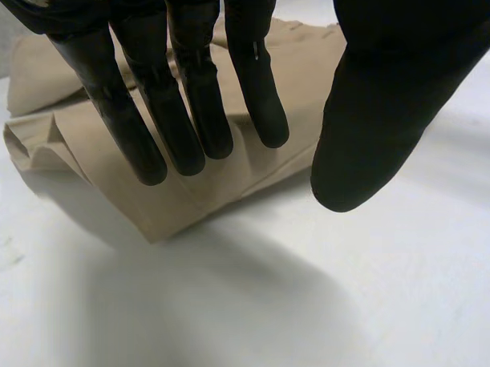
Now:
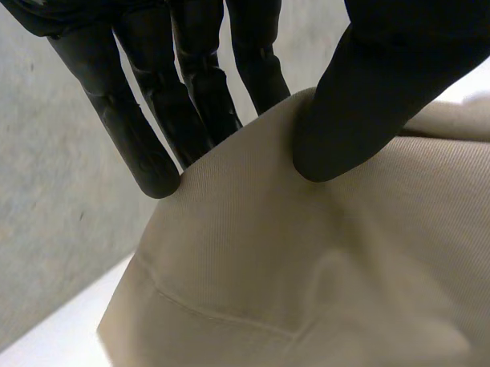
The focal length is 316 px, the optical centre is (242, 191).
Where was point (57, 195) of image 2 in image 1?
out of view
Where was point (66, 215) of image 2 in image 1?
out of view
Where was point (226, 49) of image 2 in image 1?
out of view
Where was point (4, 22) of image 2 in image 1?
out of view
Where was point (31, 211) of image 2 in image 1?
out of view
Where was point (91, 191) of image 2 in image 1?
out of view
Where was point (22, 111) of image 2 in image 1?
out of view
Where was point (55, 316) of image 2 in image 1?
out of view
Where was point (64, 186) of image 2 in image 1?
out of view
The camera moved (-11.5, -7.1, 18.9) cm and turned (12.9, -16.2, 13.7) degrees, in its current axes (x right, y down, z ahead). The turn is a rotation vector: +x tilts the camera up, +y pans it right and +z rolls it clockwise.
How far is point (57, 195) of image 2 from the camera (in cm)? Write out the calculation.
Same point in image 1: out of view, so can't triangulate
Depth by eye ≈ 47.5 cm
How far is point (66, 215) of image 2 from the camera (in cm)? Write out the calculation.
Same point in image 1: out of view, so can't triangulate
Depth by eye ≈ 48.3 cm
